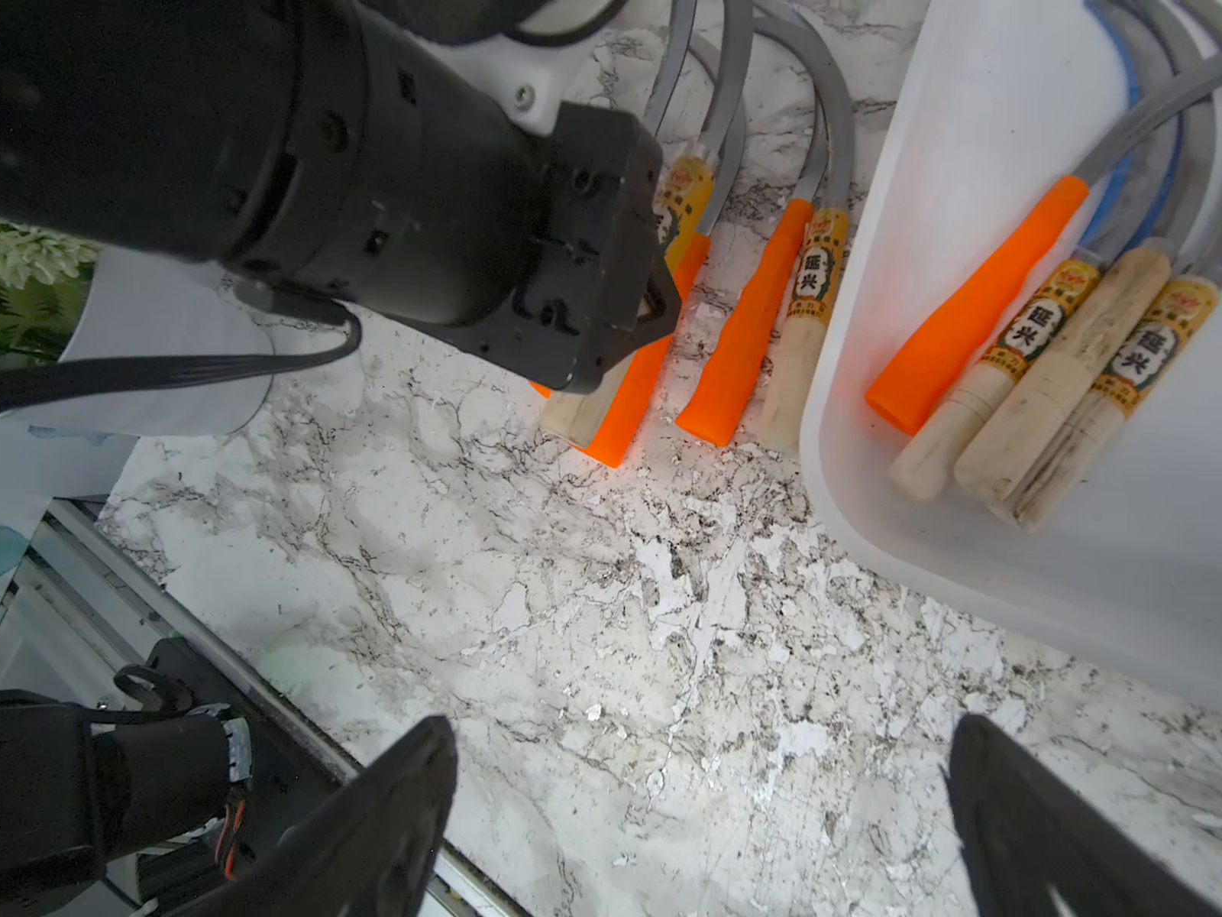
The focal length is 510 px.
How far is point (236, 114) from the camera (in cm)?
7.8
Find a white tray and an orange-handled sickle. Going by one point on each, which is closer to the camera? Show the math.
White tray: pixel (1217, 571), depth ≈ 21.9 cm
Orange-handled sickle: pixel (957, 329), depth ≈ 26.1 cm
Compare the depths: 21.9 < 26.1
Answer: white tray
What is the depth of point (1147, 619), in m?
0.219
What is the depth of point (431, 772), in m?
0.089
